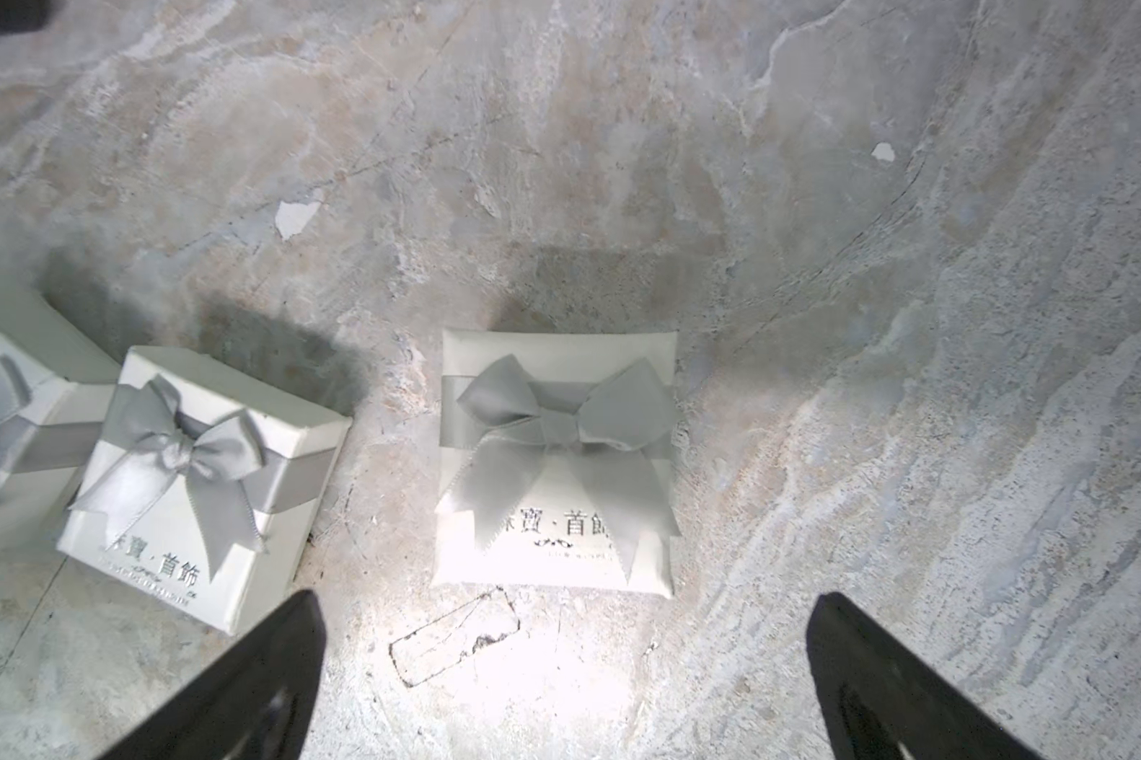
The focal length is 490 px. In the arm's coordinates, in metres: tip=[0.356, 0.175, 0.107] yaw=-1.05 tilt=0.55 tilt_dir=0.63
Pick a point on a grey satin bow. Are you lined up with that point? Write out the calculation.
Grey satin bow: pixel (626, 414)
Going straight down, the gripper lands at: (572, 543)
Gap right in the image ≈ 0.016 m
Gap up in the image ≈ 0.036 m
Image right, in the arm's axes = (cos(yaw), sin(yaw)) = (cos(-1.05), sin(-1.05)) = (0.498, -0.867)
Image up, in the arm's axes = (-sin(yaw), cos(yaw)) = (0.867, 0.498)
Move = gap right · image right + gap up · image up = 0.016 · (0.498, -0.867) + 0.036 · (0.867, 0.498) = (0.039, 0.004) m
New position = tip + move = (0.356, 0.175) + (0.039, 0.004) = (0.395, 0.179) m
Distance to move = √(0.039² + 0.004²) = 0.039 m
Lined up (within 0.02 m)? 0.039 ≥ 0.02, so no
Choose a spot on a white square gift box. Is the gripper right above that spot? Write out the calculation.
White square gift box: pixel (207, 471)
Going straight down, the gripper lands at: (572, 543)
Gap right in the image ≈ -0.127 m
Gap up in the image ≈ 0.015 m
Image right, in the arm's axes = (cos(yaw), sin(yaw)) = (cos(-1.05), sin(-1.05)) = (0.498, -0.867)
Image up, in the arm's axes = (-sin(yaw), cos(yaw)) = (0.867, 0.498)
Move = gap right · image right + gap up · image up = -0.127 · (0.498, -0.867) + 0.015 · (0.867, 0.498) = (-0.050, 0.118) m
New position = tip + move = (0.356, 0.175) + (-0.050, 0.118) = (0.306, 0.293) m
Distance to move = √((-0.050)² + 0.118²) = 0.128 m
Lined up (within 0.02 m)? 0.128 ≥ 0.02, so no
